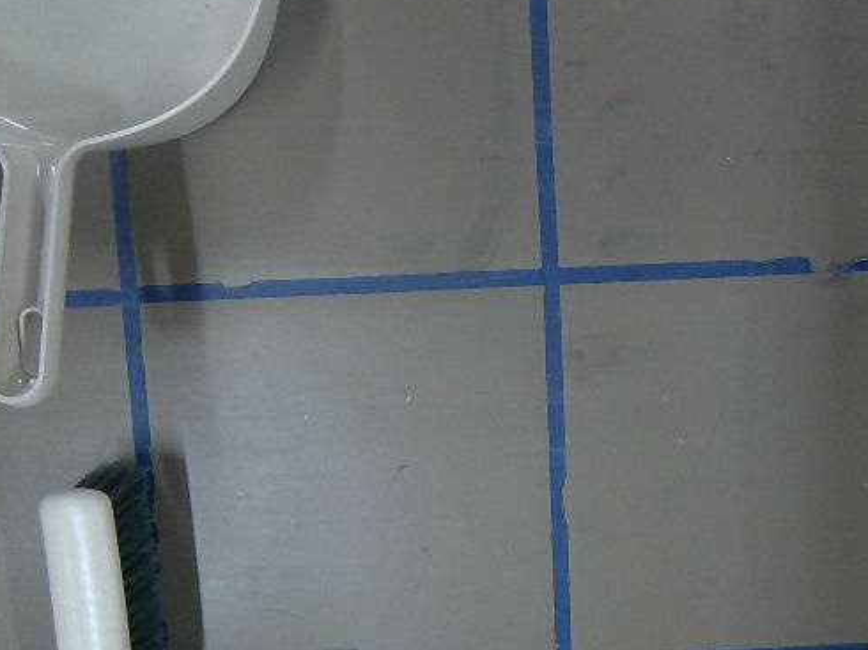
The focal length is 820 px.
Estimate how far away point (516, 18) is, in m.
0.464
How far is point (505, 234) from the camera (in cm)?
47.8
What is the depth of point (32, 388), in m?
0.386
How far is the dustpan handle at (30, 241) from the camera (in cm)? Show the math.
True span ≈ 12.6 cm
Endpoints: (18, 406), (37, 150)
Span in pixels = √((37 − 18)² + (406 − 150)²) = 257 px
Depth = focal length × true span ÷ span in pixels = 820 × 12.6 ÷ 257 = 40.2 cm
